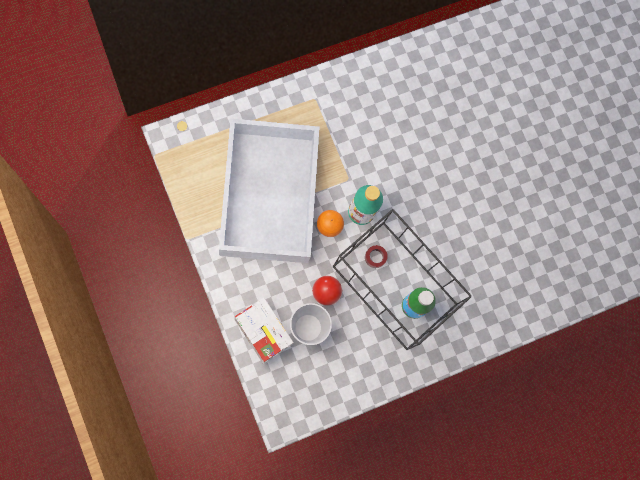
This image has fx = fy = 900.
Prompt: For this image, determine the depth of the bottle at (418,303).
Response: 1.93 m

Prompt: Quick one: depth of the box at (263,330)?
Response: 1.93 m

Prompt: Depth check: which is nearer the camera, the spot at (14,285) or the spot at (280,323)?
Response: The spot at (280,323)

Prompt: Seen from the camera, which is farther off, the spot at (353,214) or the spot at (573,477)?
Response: The spot at (573,477)

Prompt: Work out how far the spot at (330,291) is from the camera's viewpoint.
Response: 1.96 m

